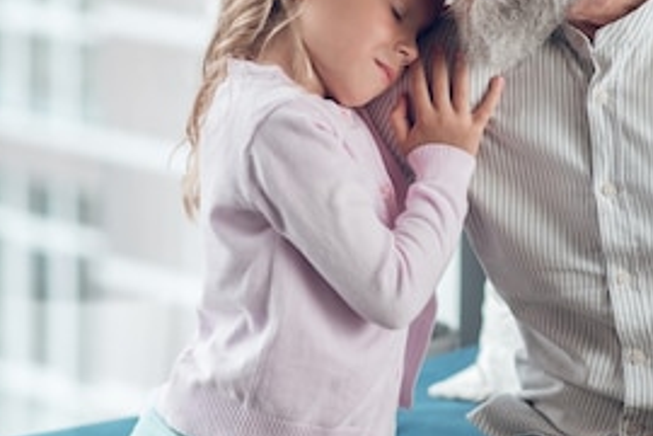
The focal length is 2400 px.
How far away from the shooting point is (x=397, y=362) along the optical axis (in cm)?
217

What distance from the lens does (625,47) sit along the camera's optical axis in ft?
7.16

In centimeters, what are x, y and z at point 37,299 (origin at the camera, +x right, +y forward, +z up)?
(-38, 320, -11)

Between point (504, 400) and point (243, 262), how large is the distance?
35 cm

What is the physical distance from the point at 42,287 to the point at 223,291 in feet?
3.64

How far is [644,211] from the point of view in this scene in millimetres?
2195

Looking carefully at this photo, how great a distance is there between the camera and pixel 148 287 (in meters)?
3.36

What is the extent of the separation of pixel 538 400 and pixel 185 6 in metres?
1.19

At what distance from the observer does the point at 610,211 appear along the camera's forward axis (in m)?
2.20

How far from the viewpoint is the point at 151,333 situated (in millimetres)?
3373

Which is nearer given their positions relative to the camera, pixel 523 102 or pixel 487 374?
pixel 523 102

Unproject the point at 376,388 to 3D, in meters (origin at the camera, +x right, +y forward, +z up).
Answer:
(0.04, 2.14, -0.15)

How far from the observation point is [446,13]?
221 cm

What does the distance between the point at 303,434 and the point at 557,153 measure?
1.19 ft

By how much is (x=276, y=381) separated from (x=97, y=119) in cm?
121

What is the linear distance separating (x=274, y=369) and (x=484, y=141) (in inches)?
12.9

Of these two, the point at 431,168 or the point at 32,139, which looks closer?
the point at 431,168

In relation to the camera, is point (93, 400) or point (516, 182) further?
point (93, 400)

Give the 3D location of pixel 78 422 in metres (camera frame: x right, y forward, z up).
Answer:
(-0.34, 3.28, -0.28)

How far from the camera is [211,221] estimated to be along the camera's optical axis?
2.12 metres

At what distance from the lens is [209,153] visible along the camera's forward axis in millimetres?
2125
